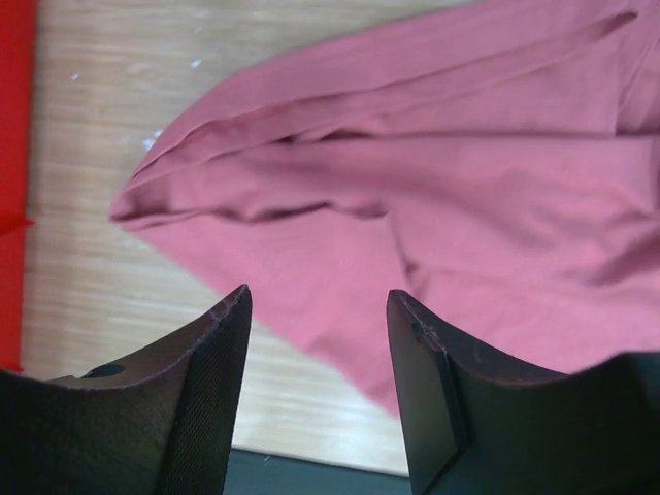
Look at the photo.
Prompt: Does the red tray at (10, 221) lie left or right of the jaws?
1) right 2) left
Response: 2

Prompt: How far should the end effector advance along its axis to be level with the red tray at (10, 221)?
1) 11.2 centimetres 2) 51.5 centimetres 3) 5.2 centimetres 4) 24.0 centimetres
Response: 1

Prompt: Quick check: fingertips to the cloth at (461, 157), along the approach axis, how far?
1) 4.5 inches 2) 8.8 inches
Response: 1

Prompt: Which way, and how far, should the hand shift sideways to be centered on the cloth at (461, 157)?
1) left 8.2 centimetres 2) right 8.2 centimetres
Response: 2

